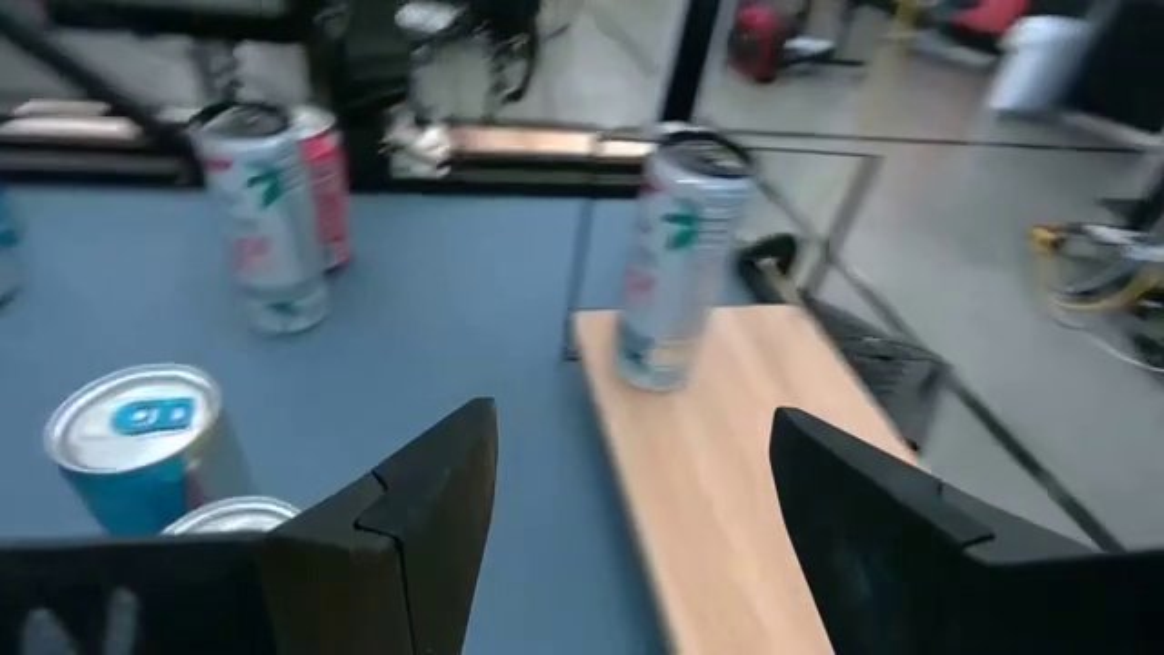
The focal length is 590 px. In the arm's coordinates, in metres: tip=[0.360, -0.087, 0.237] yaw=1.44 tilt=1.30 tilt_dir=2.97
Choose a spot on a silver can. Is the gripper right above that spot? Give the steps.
Silver can: pixel (670, 261)
Spot straight below the gripper: below the image
Offset right in the image ~ 0.046 m
Offset up in the image ~ 0.214 m
Image right, in the arm's axes = (cos(yaw), sin(yaw)) = (cos(1.44), sin(1.44)) = (0.130, 0.991)
Image up, in the arm's axes = (-sin(yaw), cos(yaw)) = (-0.991, 0.130)
Move = offset right * image right + offset up * image up = 0.046 * (0.130, 0.991) + 0.214 * (-0.991, 0.130) = (-0.206, 0.073) m
Goal = tip + move = (0.360, -0.087) + (-0.206, 0.073) = (0.154, -0.014) m
Length of the move = sqrt((-0.206)**2 + 0.073**2) = 0.219 m
Lined up (within 0.02 m)? 0.219 >= 0.02, so no
